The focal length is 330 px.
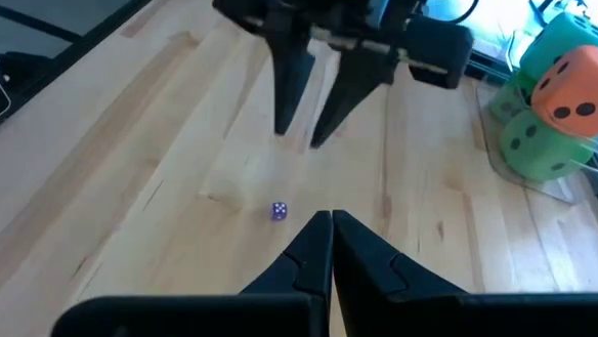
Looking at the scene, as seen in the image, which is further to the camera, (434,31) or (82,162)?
(82,162)

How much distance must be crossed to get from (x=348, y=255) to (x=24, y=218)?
0.291m

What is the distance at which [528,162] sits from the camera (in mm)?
453

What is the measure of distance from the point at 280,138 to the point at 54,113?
0.225 m

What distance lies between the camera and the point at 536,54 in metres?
0.469

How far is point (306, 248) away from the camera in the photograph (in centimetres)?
7.7

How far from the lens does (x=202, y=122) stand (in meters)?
0.372

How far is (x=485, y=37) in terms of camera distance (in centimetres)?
71.5

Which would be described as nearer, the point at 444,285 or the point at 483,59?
the point at 444,285

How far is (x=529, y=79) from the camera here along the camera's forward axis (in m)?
0.476

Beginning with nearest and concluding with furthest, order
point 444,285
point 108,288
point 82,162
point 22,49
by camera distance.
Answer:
point 444,285, point 108,288, point 82,162, point 22,49

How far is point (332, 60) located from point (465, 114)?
23.2 cm

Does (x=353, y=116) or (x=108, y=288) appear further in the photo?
(x=353, y=116)

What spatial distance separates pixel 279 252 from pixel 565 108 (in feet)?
1.249

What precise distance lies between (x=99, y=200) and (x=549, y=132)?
0.514 m

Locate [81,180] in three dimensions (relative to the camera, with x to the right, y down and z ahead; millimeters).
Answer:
(-190, 11, 294)

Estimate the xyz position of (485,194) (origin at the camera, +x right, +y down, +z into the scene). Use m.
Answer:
(0.244, 0.033, 0.429)

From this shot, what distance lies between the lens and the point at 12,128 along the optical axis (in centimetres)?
30.6

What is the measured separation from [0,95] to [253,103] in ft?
0.777

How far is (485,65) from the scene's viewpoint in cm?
62.2

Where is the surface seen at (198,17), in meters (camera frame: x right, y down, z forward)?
(-0.147, -0.220, 0.493)

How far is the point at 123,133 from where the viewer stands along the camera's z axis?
335 mm

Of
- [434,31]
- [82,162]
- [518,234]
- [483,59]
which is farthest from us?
[483,59]
